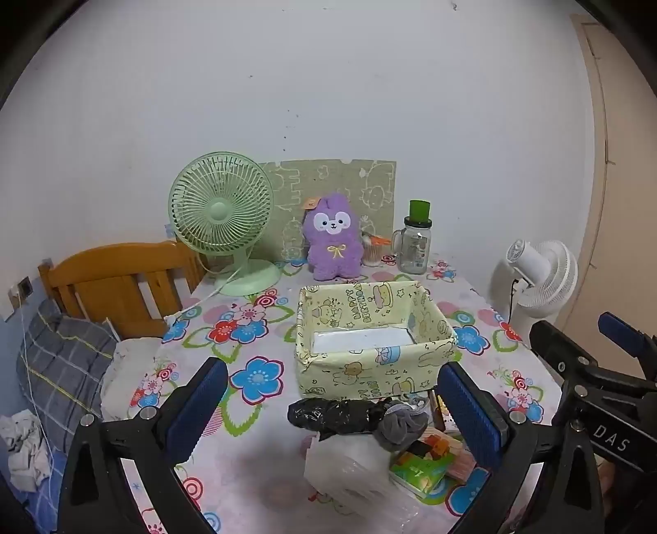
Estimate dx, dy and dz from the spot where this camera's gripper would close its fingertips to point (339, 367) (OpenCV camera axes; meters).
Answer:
(0.010, 0.055, 0.142)

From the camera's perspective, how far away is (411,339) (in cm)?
41.0

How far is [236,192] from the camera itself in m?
0.420

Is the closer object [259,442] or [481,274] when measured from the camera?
[259,442]

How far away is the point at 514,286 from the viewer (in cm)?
68.1

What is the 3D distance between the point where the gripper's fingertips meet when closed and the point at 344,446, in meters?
0.171

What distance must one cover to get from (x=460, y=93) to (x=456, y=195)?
1.113ft

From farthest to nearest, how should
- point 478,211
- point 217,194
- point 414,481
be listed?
point 478,211 → point 217,194 → point 414,481

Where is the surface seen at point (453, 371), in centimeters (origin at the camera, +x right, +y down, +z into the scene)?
(4.9, 3.4, 9.0)

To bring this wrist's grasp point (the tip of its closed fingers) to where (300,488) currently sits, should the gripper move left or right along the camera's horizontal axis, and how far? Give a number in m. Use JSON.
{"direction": "left", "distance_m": 0.033}

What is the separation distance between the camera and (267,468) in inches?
8.97

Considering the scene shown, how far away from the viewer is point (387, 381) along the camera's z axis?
0.298 m

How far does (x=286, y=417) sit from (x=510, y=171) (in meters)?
0.947

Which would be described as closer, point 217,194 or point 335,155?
point 217,194

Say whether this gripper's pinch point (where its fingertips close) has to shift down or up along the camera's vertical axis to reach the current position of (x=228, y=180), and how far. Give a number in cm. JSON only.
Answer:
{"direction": "up", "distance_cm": 23.1}

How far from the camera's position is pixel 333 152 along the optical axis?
1.958 ft

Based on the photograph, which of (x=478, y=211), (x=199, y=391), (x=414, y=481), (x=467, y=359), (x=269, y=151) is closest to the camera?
(x=199, y=391)

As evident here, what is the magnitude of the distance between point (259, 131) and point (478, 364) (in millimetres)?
709

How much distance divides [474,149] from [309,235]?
0.580 m

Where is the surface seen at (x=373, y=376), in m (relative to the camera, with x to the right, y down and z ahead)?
(0.050, 0.107, 0.288)

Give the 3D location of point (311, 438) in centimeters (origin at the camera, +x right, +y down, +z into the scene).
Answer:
(-2.4, 18.3, 26.6)

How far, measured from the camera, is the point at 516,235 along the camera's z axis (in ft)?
2.490

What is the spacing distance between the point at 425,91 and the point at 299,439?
833mm

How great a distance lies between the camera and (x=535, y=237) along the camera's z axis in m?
0.768

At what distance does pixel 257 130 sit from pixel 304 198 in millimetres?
232

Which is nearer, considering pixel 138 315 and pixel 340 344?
pixel 340 344

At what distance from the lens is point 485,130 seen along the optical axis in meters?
0.572
